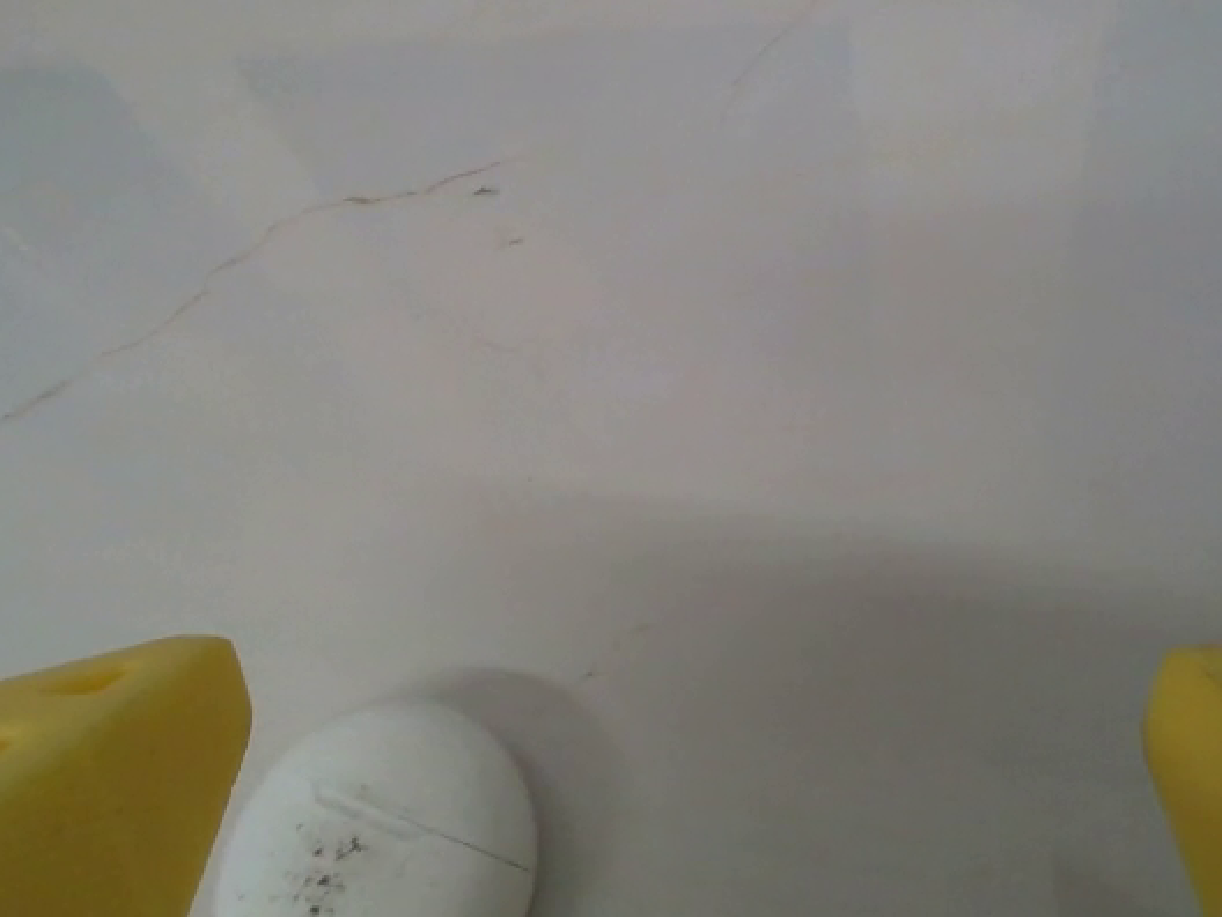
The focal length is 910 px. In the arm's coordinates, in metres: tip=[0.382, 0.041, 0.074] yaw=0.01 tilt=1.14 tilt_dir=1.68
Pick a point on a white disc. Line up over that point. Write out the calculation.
White disc: at (394, 813)
Where the gripper would land: (773, 820)
Gap right in the picture ~ -0.055 m
Gap up in the picture ~ -0.001 m
Picture right, in the arm's axes = (cos(yaw), sin(yaw)) = (cos(0.01), sin(0.01)) = (1.000, 0.010)
Picture up, in the arm's axes = (-sin(yaw), cos(yaw)) = (-0.010, 1.000)
Move = gap right * picture right + gap up * picture up = -0.055 * (1.000, 0.010) + (-0.001) * (-0.010, 1.000) = (-0.055, -0.002) m
Target = tip + move = (0.382, 0.041) + (-0.055, -0.002) = (0.327, 0.039) m
Length of the move = sqrt((-0.055)**2 + (-0.002)**2) = 0.055 m
Lined up before the move (within 0.02 m)? 0.055 >= 0.02, so no
